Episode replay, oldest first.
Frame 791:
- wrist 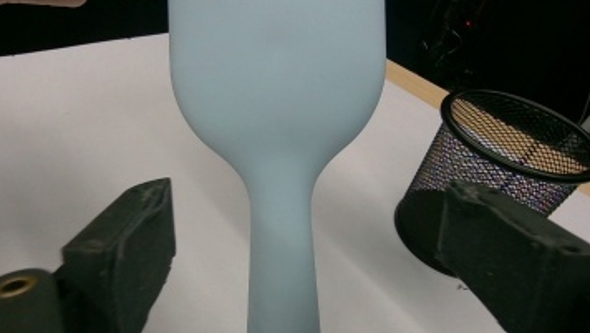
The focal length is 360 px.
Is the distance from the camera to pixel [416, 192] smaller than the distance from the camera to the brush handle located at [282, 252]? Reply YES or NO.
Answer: NO
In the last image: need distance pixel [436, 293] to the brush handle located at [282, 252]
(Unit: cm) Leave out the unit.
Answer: 16.7
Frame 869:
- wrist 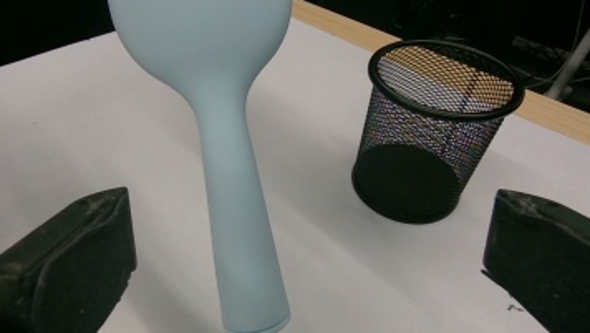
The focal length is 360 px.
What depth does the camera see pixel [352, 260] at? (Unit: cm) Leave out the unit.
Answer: 24.0
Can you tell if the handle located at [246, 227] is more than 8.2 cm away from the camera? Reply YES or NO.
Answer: YES
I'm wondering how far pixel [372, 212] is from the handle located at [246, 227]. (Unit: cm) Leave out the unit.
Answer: 14.6
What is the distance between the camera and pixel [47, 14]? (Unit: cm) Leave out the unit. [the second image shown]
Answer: 64.8
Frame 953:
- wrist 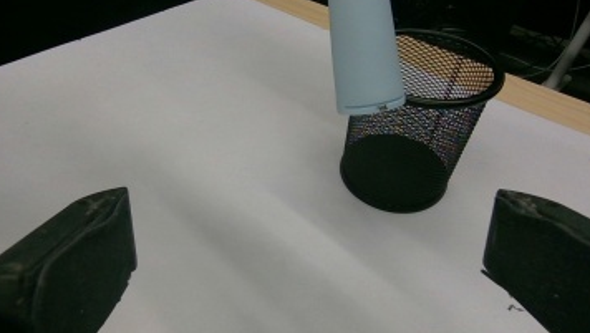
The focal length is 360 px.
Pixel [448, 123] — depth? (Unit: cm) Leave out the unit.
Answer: 20.9
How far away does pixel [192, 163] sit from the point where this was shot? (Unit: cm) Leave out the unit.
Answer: 29.8
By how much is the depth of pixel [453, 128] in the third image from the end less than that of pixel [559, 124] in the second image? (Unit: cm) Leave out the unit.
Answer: 18.1
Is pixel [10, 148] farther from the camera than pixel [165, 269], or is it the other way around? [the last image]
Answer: pixel [10, 148]
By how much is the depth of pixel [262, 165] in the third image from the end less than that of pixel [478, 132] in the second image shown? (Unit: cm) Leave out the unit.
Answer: 9.3
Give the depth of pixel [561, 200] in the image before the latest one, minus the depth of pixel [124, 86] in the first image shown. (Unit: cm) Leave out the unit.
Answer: -7.7
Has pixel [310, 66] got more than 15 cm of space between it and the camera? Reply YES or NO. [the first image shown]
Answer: NO
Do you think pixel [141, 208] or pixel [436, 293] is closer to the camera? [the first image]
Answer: pixel [141, 208]
